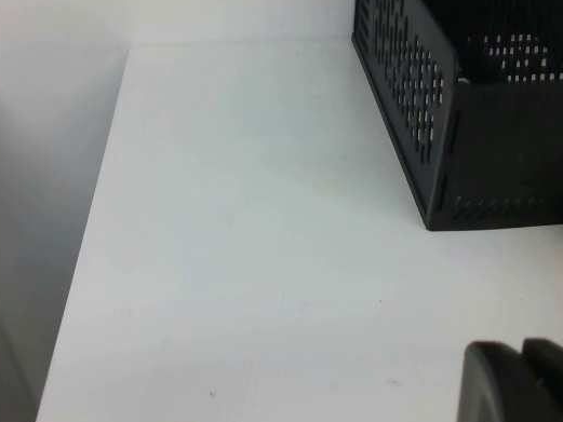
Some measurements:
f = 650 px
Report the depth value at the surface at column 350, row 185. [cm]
Roughly 42 cm from the viewpoint.
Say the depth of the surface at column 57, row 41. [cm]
That's 56 cm.
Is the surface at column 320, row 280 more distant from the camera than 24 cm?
Yes.
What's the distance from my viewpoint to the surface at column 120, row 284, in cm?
Roughly 34 cm.
